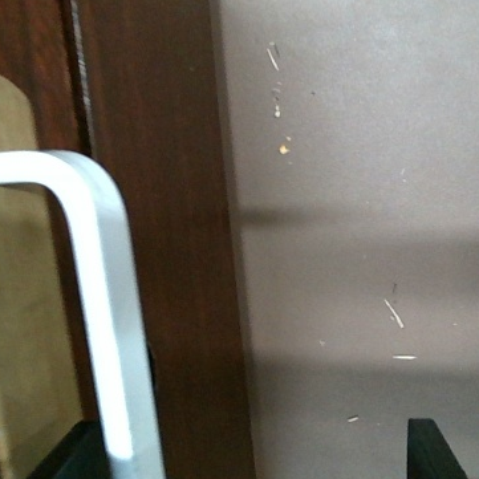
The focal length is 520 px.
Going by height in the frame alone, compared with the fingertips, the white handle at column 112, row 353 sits higher.
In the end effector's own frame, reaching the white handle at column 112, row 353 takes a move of 3.3 centimetres to the left, 3.7 centimetres up and 3.6 centimetres back.
